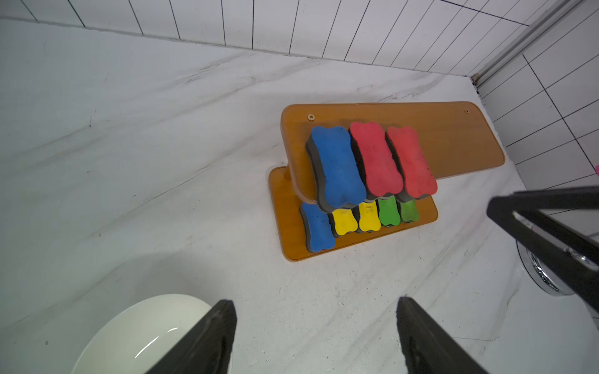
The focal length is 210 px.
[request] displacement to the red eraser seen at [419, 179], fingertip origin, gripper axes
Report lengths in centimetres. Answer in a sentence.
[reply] For the jaws to reach the red eraser seen at [419, 179], they need to travel 10.0 cm to the right, 0.7 cm up and 11.4 cm forward.
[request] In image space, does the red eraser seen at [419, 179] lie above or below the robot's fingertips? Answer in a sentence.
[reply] In the picture, the red eraser seen at [419, 179] is above the robot's fingertips.
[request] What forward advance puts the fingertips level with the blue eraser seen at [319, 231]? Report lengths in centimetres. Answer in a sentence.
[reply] Moving straight along its axis, the tool tip reaches the level of the blue eraser seen at [319, 231] after 17.1 cm.
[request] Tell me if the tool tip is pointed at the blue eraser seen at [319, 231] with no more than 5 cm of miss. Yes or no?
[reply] No
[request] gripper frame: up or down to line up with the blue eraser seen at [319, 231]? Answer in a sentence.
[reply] In the gripper frame, the vertical direction toward the blue eraser seen at [319, 231] is down.
